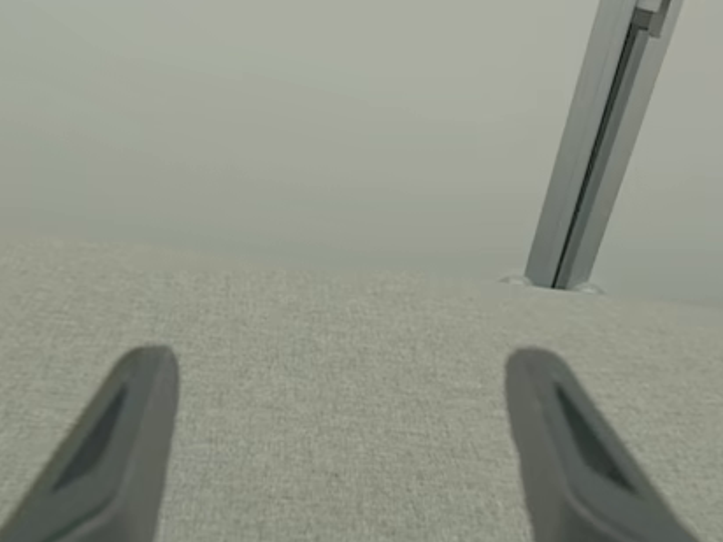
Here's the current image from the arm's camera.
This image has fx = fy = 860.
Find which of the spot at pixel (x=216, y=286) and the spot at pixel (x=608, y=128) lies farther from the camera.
the spot at pixel (x=608, y=128)
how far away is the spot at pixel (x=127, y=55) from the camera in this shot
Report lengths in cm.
72.0 cm
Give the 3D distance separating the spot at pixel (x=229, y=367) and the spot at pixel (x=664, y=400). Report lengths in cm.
19.0 cm
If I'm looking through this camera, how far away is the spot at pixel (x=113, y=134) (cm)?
74.7 cm
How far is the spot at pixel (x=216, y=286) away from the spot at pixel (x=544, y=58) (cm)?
41.5 cm
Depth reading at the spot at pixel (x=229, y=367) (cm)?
35.4 cm
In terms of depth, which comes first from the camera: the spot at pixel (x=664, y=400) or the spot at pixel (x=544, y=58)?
the spot at pixel (x=664, y=400)
